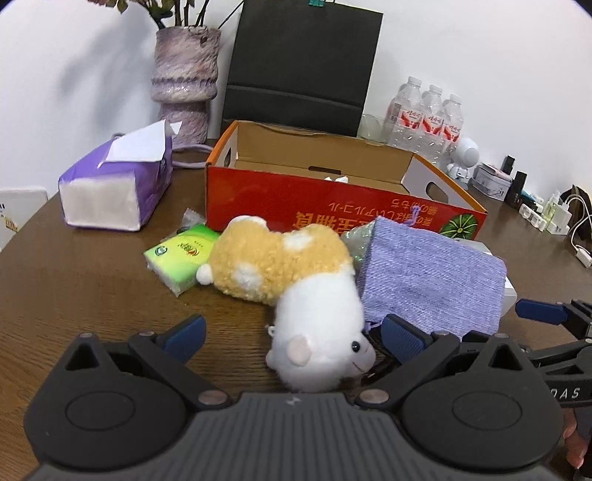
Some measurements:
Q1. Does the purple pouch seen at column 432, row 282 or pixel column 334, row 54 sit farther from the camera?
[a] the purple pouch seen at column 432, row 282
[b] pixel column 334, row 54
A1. [b]

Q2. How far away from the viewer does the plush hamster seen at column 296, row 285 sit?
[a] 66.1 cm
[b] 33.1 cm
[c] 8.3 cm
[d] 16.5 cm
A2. [d]

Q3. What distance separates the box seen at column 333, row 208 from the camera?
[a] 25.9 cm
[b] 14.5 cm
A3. [a]

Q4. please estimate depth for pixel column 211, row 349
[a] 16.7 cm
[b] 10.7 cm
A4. [a]

